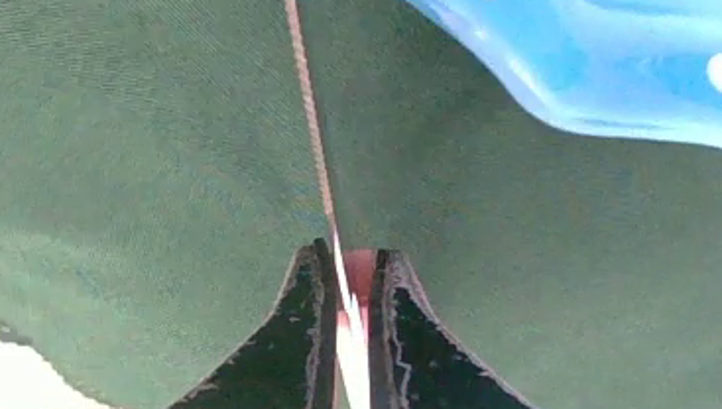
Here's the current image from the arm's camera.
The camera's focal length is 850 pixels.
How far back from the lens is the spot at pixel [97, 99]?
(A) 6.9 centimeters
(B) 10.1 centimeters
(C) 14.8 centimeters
C
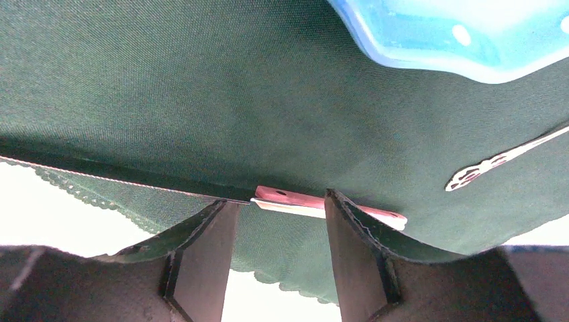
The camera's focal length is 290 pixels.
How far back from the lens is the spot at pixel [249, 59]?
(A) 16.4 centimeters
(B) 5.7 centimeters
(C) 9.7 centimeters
C
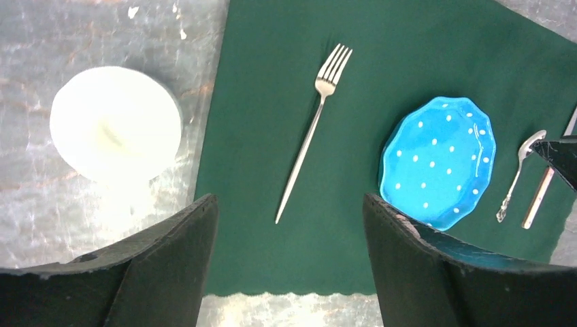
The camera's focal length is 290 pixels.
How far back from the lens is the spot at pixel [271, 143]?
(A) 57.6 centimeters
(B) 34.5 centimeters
B
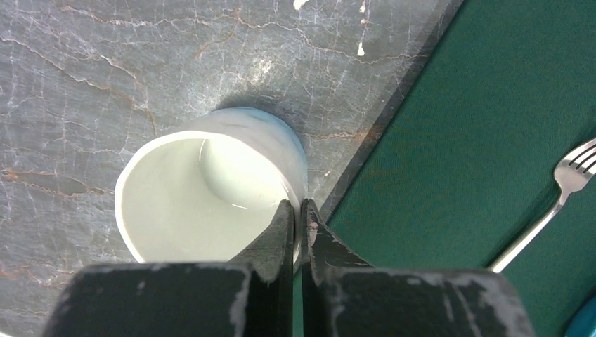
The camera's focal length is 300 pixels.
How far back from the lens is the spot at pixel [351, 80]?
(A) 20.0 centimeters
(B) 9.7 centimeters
A
